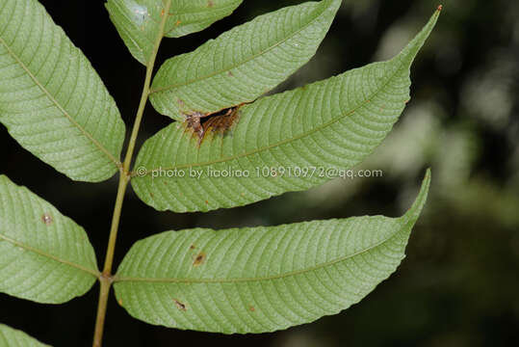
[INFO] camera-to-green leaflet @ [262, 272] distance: 9 in
